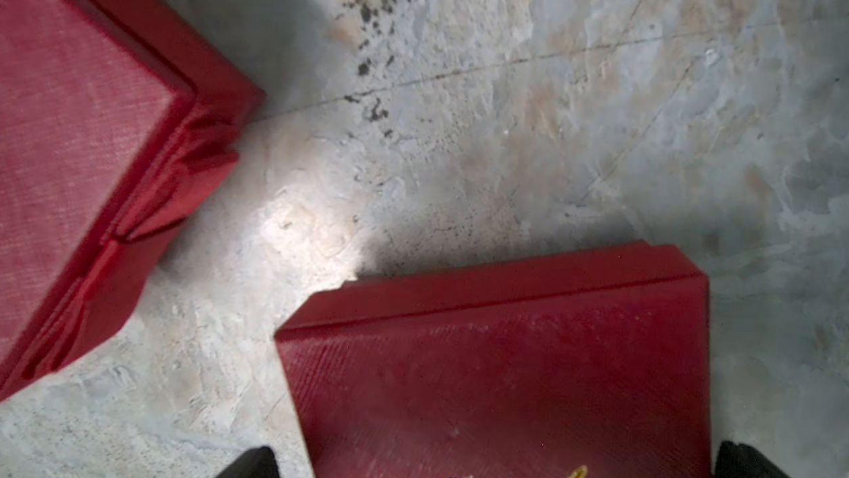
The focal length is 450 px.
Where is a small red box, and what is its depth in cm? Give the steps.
Pixel: (499, 395)
Endpoints: (307, 444), (709, 432)
Apparent size = sqrt((709 - 307)^2 + (444 - 432)^2) = 402 px
Real size ≈ 8.1 cm
Distance from the camera = focal length * real size / apparent size = 450 * 8.1 / 402 = 9.1 cm
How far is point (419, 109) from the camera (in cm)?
11.0
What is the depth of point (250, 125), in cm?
11.2
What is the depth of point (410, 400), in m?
0.09
